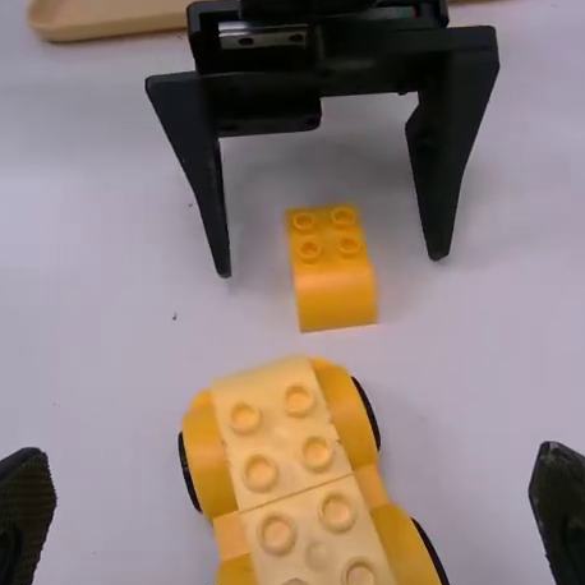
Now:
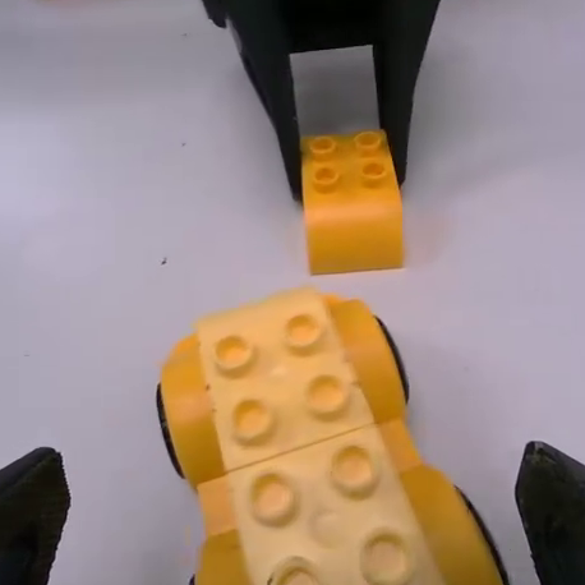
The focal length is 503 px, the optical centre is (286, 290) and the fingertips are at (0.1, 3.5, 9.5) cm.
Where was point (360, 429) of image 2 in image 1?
[342, 478]
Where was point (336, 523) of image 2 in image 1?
[324, 553]
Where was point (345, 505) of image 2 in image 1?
[330, 538]
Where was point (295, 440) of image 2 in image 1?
[293, 487]
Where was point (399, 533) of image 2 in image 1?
[370, 560]
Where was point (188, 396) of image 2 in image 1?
[207, 449]
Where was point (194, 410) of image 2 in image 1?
[212, 461]
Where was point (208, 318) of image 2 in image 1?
[221, 383]
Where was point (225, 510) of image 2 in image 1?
[237, 539]
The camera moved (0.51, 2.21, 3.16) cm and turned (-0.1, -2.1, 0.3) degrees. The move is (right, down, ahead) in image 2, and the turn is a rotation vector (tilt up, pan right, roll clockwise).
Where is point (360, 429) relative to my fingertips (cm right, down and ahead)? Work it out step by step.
Same point in image 1: (342, 478)
Lens distortion: small
Without the rotation = (342, 478) rotated by (0.1, 2.1, -0.3) degrees = (362, 478)
Shift in y = 478 - 429 = 49 px
Pixels from centre = 478 - 290 = 188 px
Depth = (focal length * move down - pixels from centre * move ahead) / shift = (503 * 2.21 - 188 * 3.16) / 49 = (1111.63 - 594.08) / 49 = 517.55 / 49 = 10.6 cm
Right of the camera = (x - centre x) * depth / focal length = (360 - 286) * 10.6 / 503 = 1.6 cm
Down from the camera = (y - centre y) * depth / focal length = (429 - 290) * 10.6 / 503 = 2.9 cm
From the fingertips = (right, down, depth) - fingertips = (1.6, 2.9, 10.6) - (0.1, 3.5, 9.5) = (1.5, -0.6, 1.1) cm
Would closing now pinch that exact spot? maybe
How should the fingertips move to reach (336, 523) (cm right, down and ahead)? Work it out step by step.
Same point in image 1: (324, 553)
Lens distortion: small
Without the rotation = (324, 553) rotated by (0.1, 2.1, -0.3) degrees = (344, 553)
Shift in y = 553 - 523 = 30 px
Pixels from centre = 553 - 290 = 263 px
Depth = (focal length * move down - pixels from centre * move ahead) / shift = (503 * 2.21 - 263 * 3.16) / 30 = (1111.63 - 831.08) / 30 = 280.55 / 30 = 9.4 cm
Right of the camera = (x - centre x) * depth / focal length = (336 - 286) * 9.4 / 503 = 0.9 cm
Down from the camera = (y - centre y) * depth / focal length = (523 - 290) * 9.4 / 503 = 4.4 cm
From the fingertips = (right, down, depth) - fingertips = (0.9, 4.4, 9.4) - (0.1, 3.5, 9.5) = (0.8, 0.9, -0.1) cm
Would closing now pinch that exact spot? yes
